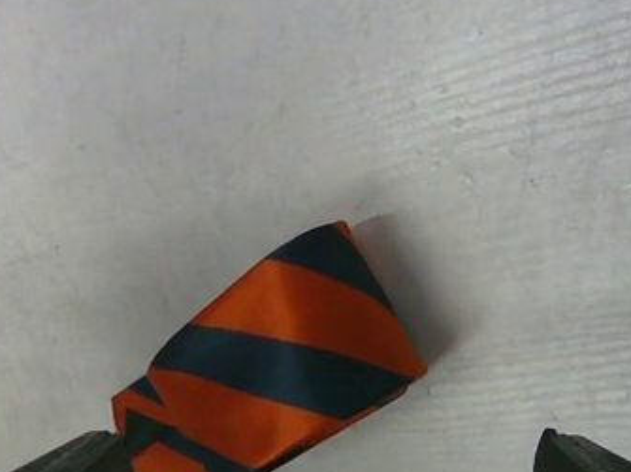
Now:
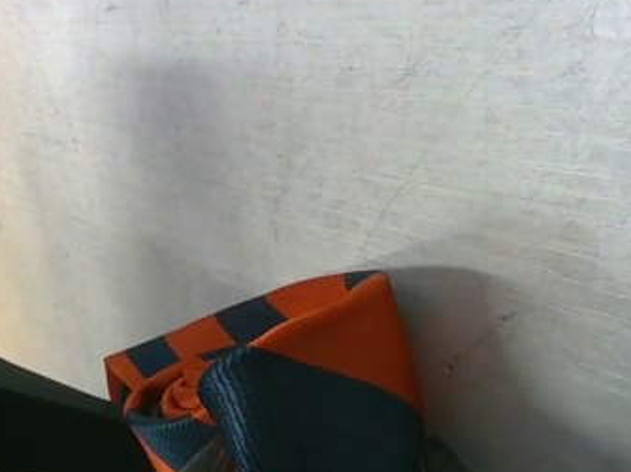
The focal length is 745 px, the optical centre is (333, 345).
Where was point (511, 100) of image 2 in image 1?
[330, 104]
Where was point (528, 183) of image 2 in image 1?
[348, 137]
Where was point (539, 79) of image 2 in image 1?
[340, 90]
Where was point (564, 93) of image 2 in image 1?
[351, 92]
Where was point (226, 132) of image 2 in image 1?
[179, 186]
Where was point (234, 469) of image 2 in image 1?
on the gripper
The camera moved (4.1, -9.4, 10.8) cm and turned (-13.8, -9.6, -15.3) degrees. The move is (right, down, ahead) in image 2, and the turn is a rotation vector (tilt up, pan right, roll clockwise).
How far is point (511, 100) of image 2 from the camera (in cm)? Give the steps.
In image 1: (330, 104)
Lens distortion: small
Corrected for the turn = (330, 104) rotated by (13.8, 9.6, 15.3) degrees = (562, -95)
Disparity in y = -95 - 100 = -195 px
Pixels from centre = -95 - 345 = -440 px
Depth = (focal length * move down - pixels from centre * move ahead) / disparity = (745 * (-9.4) - (-440) * 10.8) / (-195) = (-7003 - (-4752)) / (-195) = -2251 / (-195) = 11.5 cm
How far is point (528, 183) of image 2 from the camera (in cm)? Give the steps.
In image 1: (348, 137)
Lens distortion: small
Corrected for the turn = (348, 137) rotated by (13.8, 9.6, 15.3) degrees = (570, -50)
Disparity in y = -50 - 183 = -233 px
Pixels from centre = -50 - 345 = -395 px
Depth = (focal length * move down - pixels from centre * move ahead) / disparity = (745 * (-9.4) - (-395) * 10.8) / (-233) = (-7003 - (-4266)) / (-233) = -2737 / (-233) = 11.7 cm
